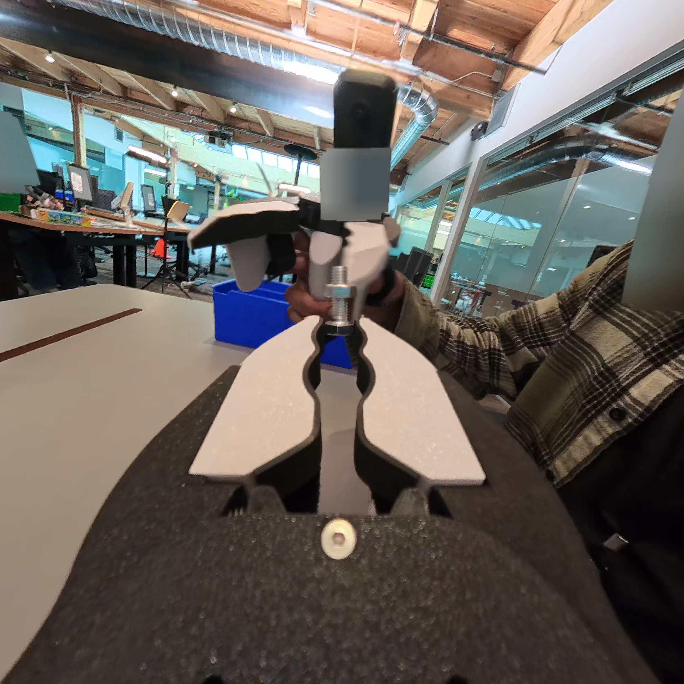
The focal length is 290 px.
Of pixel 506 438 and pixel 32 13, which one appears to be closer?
pixel 506 438

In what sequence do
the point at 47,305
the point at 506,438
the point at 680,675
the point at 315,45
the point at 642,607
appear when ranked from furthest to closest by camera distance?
1. the point at 315,45
2. the point at 47,305
3. the point at 642,607
4. the point at 680,675
5. the point at 506,438

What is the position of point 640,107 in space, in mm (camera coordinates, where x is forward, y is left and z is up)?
(2535, -2639, 2069)

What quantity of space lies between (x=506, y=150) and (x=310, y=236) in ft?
13.284

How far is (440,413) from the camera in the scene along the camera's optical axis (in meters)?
0.079

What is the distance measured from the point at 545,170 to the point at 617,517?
430.0 centimetres

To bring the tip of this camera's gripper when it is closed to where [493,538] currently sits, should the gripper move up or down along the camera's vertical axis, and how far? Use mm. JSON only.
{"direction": "down", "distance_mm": 46}

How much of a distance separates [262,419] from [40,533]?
0.750 feet

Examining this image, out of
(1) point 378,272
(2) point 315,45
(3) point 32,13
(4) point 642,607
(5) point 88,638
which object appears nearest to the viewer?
(5) point 88,638

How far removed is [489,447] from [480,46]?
461.7 cm

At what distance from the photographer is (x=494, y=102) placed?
134.02 inches

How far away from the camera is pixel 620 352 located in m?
0.270

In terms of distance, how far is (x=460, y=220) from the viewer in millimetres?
3798

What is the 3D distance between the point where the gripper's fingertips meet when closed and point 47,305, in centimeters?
65.6

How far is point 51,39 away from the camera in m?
3.320

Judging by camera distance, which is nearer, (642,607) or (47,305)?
(642,607)

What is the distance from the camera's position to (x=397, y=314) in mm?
315

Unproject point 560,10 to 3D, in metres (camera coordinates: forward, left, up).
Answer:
(2.444, -1.859, 2.824)

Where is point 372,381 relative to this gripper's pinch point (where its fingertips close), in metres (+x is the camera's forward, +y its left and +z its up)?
(-0.052, -0.010, -0.022)

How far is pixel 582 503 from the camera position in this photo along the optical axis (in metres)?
0.264

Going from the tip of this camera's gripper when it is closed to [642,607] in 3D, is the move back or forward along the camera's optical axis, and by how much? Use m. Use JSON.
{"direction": "forward", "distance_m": 0.064}

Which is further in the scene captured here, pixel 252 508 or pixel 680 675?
pixel 680 675

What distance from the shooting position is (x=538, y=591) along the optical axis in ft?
0.144

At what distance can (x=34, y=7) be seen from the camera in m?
3.154

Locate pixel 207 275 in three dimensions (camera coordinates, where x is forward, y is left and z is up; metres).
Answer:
(4.716, 2.210, 1.098)

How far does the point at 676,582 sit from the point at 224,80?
4892 mm

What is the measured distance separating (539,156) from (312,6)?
2861 millimetres
